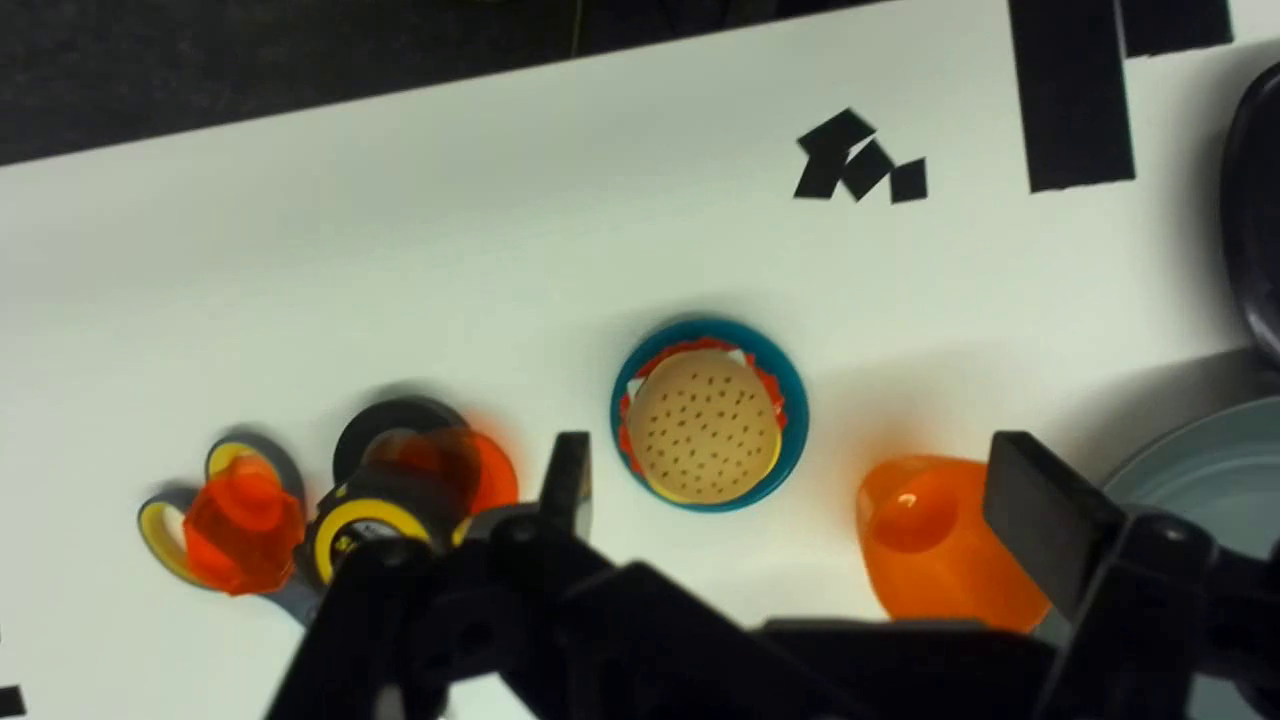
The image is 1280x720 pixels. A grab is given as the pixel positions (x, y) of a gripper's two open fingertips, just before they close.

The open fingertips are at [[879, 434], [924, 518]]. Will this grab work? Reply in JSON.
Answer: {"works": true}

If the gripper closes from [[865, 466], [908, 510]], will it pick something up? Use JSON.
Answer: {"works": true}

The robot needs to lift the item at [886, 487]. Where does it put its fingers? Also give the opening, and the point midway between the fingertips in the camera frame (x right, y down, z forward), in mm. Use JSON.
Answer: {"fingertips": [[858, 469], [904, 519]], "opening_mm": 29, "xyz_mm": [104, 57, 320]}

